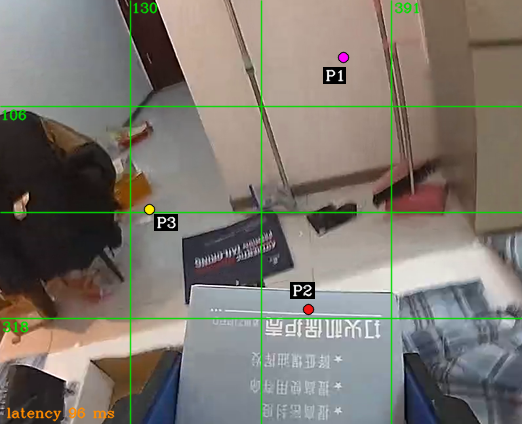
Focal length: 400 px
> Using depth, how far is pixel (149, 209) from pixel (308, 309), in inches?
Roughly 84.3in.
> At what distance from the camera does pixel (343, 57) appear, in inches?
It's 56.0in away.
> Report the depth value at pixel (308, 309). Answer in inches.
Looks like 4.4in.
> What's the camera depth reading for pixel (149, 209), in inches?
Somewhere near 85.0in.
